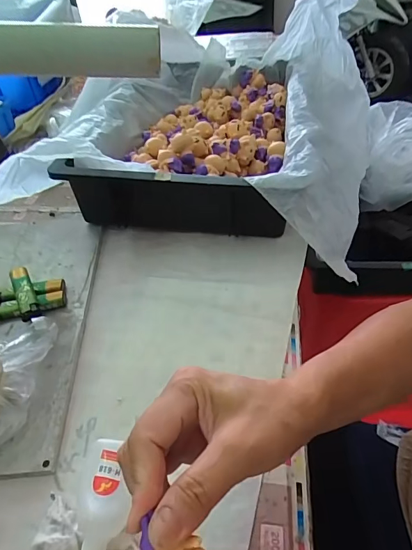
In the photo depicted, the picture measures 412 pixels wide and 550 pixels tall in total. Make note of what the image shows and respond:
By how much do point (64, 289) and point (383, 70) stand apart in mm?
2331

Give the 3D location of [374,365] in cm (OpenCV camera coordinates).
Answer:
(12.9, 7.0, 30.1)

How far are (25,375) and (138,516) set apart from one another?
223 millimetres

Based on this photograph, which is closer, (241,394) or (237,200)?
(241,394)

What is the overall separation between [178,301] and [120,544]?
23.5cm

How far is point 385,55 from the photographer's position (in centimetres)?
208.7

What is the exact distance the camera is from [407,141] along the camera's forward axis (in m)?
0.820

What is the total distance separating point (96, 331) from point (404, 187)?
0.699 meters

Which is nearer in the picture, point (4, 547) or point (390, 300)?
point (4, 547)

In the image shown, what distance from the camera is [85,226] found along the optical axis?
1.811 ft

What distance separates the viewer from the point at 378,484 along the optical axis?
0.527 m

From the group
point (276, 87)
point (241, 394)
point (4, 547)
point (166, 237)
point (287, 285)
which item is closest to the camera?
point (241, 394)

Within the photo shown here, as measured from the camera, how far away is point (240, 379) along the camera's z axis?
0.777 ft

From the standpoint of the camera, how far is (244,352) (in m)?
0.393

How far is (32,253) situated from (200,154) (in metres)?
0.255

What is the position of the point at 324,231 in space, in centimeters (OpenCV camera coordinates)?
(14.8, -5.4, 49.0)

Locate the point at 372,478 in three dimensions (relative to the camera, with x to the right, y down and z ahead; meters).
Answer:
(0.225, 0.275, 0.531)

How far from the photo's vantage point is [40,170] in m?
0.523

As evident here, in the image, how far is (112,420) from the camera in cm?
35.2

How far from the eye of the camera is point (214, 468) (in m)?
0.197

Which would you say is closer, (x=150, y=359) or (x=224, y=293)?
(x=150, y=359)

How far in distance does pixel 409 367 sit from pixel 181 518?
220 mm

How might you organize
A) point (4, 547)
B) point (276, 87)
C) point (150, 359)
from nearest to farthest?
point (4, 547), point (150, 359), point (276, 87)
